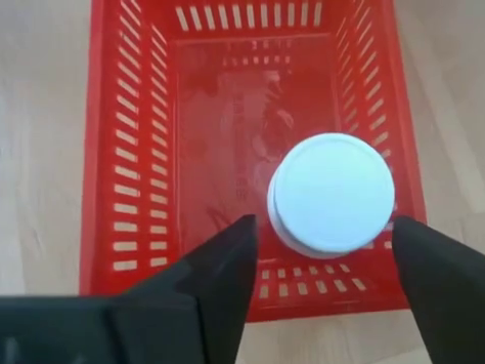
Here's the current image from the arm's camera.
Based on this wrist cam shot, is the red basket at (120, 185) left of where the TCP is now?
Yes.
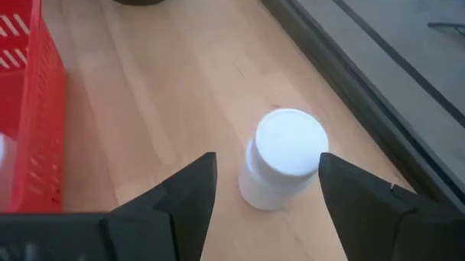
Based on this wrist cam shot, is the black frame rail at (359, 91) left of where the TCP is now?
No.
